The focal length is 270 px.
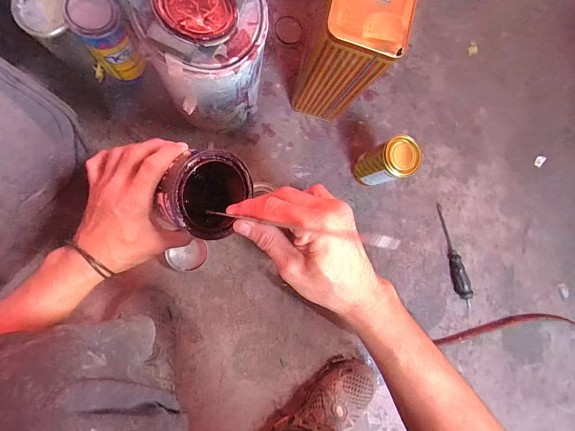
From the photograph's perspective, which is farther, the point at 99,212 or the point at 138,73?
the point at 138,73

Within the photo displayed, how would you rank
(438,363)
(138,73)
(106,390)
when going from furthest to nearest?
1. (138,73)
2. (438,363)
3. (106,390)

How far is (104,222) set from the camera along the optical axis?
28.6 centimetres

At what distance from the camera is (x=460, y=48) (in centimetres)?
56.7

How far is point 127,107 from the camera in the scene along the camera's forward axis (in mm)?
491

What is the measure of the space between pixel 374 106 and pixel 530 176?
1.334ft

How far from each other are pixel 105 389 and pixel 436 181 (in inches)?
25.47

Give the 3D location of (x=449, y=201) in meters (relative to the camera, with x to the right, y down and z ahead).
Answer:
(0.364, -0.032, 0.604)

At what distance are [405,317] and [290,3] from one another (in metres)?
0.59

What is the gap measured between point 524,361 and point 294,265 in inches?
28.07

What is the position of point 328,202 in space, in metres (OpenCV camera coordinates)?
(0.036, -0.012, 0.240)

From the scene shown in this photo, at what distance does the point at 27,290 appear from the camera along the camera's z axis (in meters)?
0.26

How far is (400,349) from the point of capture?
22.5cm

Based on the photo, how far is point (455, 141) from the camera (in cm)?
60.3

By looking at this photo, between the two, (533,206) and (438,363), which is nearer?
(438,363)

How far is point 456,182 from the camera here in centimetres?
60.5

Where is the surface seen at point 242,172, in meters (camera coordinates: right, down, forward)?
(-0.056, -0.053, 0.332)

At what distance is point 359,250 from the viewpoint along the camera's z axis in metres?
0.24

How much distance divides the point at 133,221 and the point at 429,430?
13.48 inches

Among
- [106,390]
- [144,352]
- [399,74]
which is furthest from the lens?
[399,74]

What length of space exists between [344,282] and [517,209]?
2.045ft

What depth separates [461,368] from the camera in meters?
0.59

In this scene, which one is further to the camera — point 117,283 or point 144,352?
point 117,283
